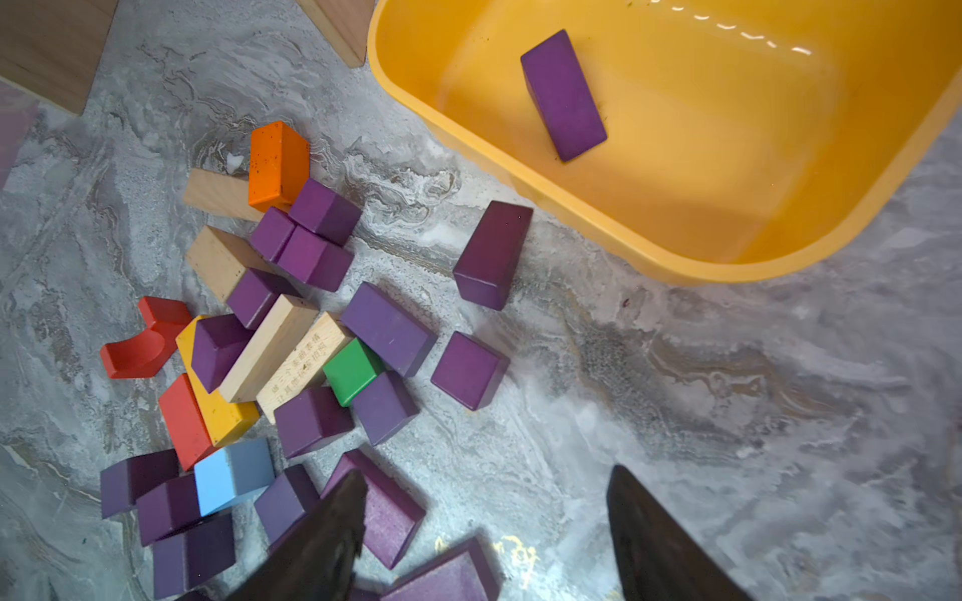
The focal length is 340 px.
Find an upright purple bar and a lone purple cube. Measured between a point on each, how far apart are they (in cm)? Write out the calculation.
Upright purple bar: at (492, 255), depth ≈ 19.9 cm
Lone purple cube: at (468, 369), depth ≈ 17.9 cm
Gap in the image plane ≈ 6.0 cm
Depth gap = 19.9 - 17.9 = 2.0 cm
Total distance = √(gap in the image plane² + depth gap²) = √(6.0² + 2.0²) = 6.3 cm
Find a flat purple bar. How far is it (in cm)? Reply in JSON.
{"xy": [387, 513], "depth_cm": 19.3}
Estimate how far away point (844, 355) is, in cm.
15.7
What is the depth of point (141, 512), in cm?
22.3
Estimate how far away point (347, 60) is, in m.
0.275
